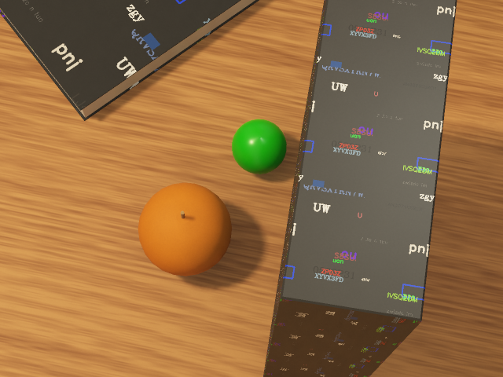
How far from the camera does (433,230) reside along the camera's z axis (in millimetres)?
740

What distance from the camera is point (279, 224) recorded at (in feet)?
2.426

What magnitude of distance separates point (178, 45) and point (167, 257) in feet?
0.579

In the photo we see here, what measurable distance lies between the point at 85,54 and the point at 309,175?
0.383 meters

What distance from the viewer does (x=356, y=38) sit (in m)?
0.434

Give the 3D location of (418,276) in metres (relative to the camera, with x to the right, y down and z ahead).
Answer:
(0.066, 0.035, 0.402)

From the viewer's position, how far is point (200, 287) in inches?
28.50

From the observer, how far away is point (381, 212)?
41.0 centimetres

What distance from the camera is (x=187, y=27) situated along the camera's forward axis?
0.763 m

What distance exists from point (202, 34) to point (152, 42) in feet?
0.141

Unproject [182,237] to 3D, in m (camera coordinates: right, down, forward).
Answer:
(-0.046, 0.033, 0.675)

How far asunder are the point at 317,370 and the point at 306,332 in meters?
0.107

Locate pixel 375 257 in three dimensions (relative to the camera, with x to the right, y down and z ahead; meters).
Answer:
(0.049, 0.027, 0.404)

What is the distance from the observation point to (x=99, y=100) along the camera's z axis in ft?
2.473

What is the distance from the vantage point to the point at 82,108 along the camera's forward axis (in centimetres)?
74.2

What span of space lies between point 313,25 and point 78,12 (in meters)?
0.180

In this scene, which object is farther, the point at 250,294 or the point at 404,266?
the point at 250,294

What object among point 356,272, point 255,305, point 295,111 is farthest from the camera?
point 295,111

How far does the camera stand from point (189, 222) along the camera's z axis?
0.677 meters

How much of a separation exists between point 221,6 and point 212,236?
19.1cm

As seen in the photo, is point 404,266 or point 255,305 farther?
point 255,305

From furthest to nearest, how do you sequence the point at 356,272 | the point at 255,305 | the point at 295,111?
1. the point at 295,111
2. the point at 255,305
3. the point at 356,272

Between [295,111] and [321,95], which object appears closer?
[321,95]
